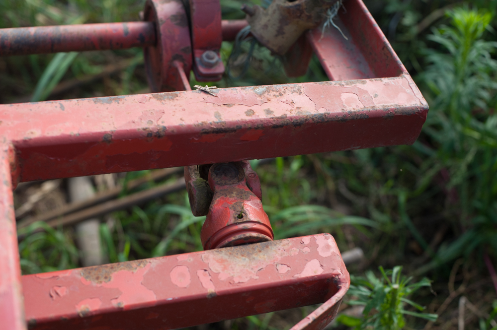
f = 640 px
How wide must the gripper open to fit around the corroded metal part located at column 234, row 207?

8.5cm.

